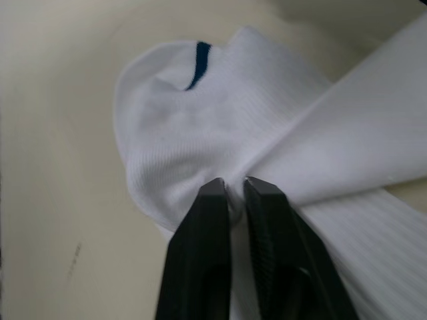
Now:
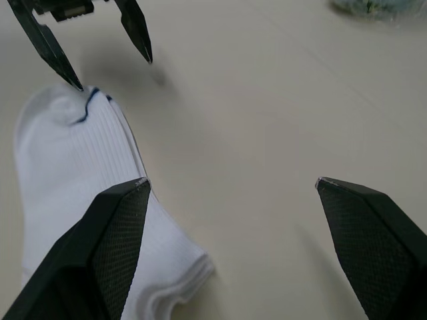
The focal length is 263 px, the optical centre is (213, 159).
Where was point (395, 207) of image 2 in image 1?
on the gripper
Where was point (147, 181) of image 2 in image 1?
on the gripper
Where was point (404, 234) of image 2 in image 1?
on the gripper
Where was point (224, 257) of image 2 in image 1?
out of view
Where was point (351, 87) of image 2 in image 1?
out of view
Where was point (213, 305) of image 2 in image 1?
out of view
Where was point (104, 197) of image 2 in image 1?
on the gripper
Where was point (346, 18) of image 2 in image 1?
out of view
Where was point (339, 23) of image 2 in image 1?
out of view
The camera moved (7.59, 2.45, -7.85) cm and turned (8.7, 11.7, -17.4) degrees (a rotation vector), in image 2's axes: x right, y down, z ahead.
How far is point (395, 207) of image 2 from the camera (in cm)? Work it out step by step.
Match in image 1: it moves with the camera, so can't triangulate
Estimated depth ≈ 6.9 cm
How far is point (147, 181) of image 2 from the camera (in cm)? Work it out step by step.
Match in image 1: it moves with the camera, so can't triangulate
Estimated depth ≈ 10.6 cm
